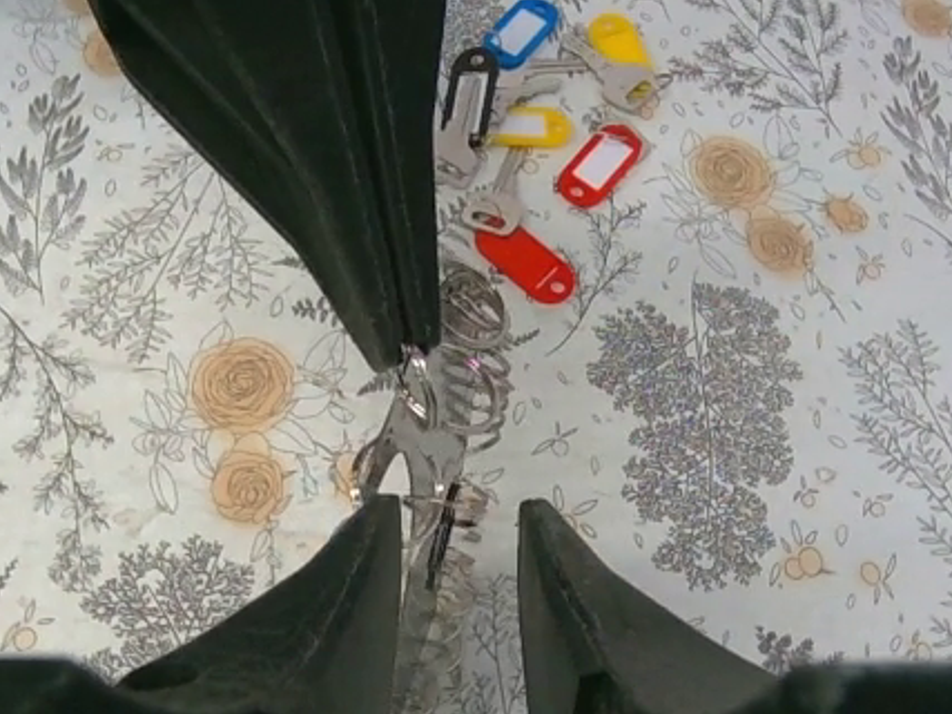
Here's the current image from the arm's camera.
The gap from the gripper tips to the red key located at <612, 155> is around 28.3 cm.
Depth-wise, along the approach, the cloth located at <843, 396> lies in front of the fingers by 15.5 cm.
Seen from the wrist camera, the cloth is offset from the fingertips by 15.8 cm to the right.
